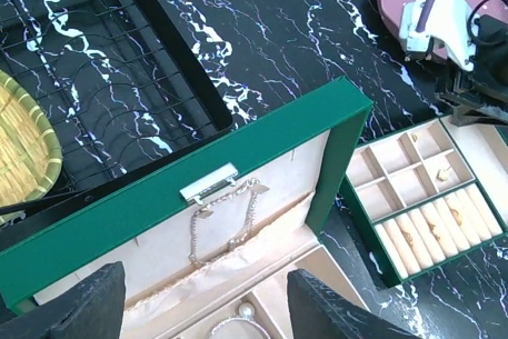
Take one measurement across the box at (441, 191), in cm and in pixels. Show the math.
Real span ≈ 15.5 cm
Endpoints: (412, 128), (469, 251)
Span in the image = √((469 - 412)² + (251 - 128)²) = 136 px
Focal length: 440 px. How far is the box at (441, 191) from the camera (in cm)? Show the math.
Depth = focal length · real span / span in the image = 440 · 15.5 / 136 = 50.1 cm
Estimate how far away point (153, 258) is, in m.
0.290
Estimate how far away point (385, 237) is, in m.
0.458
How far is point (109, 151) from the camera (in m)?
0.467
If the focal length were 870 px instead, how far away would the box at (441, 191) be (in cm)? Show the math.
Depth = focal length · real span / span in the image = 870 · 15.5 / 136 = 99.2 cm
